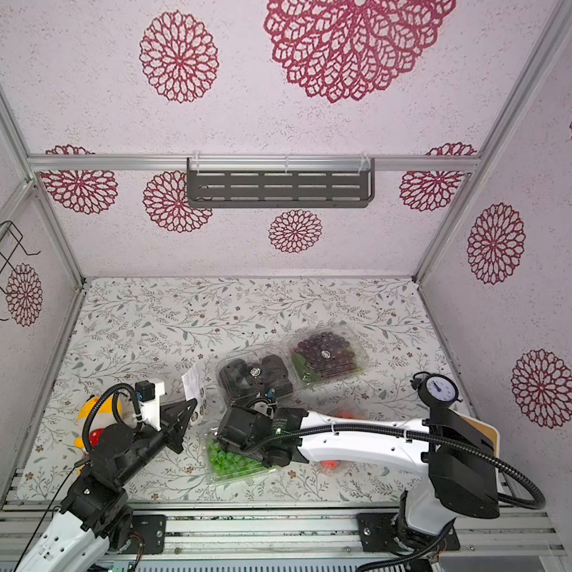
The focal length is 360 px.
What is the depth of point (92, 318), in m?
1.13
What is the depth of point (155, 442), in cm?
67.0
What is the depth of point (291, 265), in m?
1.25
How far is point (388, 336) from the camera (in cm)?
109.3
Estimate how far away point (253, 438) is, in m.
0.60
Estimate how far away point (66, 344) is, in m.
1.09
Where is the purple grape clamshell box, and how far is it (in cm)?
(321, 357), 94.3 cm
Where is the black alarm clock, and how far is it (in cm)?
(436, 391), 94.2 cm
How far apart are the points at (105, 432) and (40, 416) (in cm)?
46.0
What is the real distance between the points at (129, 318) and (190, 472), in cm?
51.3
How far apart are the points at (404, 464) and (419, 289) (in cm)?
95.6
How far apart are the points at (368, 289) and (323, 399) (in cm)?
46.0
